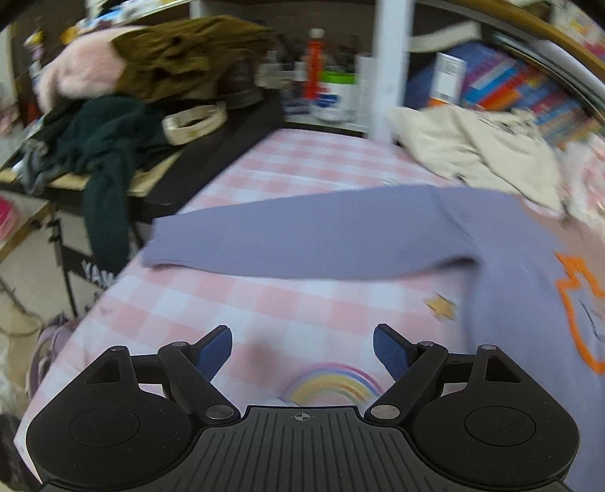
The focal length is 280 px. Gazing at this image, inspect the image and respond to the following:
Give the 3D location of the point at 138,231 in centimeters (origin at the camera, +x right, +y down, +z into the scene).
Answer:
(-21.2, -3.9, 31.9)

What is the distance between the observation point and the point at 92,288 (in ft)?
2.578

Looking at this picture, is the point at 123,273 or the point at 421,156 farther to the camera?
the point at 421,156

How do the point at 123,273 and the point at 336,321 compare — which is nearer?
the point at 336,321

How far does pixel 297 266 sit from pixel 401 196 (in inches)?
6.18

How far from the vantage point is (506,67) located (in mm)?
340

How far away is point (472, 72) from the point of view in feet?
1.239

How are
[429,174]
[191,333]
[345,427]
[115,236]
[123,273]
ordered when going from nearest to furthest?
[345,427]
[191,333]
[123,273]
[115,236]
[429,174]

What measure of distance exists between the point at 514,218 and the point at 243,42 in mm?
494

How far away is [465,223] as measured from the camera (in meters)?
0.269

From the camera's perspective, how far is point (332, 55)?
0.531m

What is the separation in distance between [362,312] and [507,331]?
0.404 feet

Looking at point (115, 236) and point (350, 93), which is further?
point (350, 93)

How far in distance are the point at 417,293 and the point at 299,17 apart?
74.6cm

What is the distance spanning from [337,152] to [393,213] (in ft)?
0.584

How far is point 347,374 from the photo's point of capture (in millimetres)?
167

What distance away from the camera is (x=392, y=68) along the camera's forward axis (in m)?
0.366

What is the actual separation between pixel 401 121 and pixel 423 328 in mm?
351

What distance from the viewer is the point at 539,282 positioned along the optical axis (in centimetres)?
21.5

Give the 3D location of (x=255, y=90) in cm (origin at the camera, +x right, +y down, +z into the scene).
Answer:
(-8.0, -28.0, 40.0)

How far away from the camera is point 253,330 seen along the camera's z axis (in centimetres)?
18.8

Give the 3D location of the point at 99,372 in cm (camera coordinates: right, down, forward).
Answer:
(-6.7, 3.7, 7.0)

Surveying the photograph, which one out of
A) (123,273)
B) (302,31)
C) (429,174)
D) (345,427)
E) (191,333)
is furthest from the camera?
(302,31)
